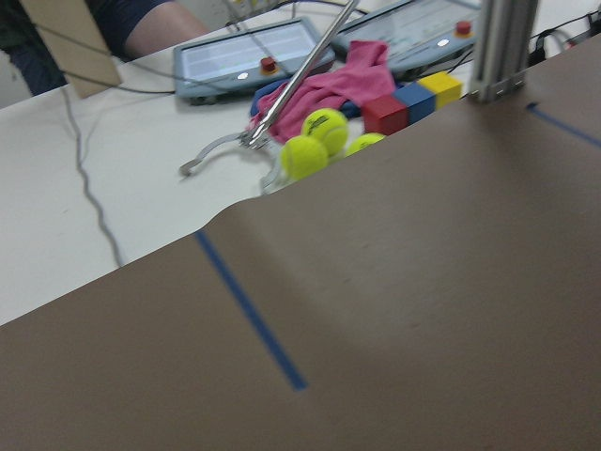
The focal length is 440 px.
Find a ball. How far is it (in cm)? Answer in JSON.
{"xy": [326, 124], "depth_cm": 56.8}
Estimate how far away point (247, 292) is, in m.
0.375
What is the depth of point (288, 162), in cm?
54.8
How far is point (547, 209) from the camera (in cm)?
39.6
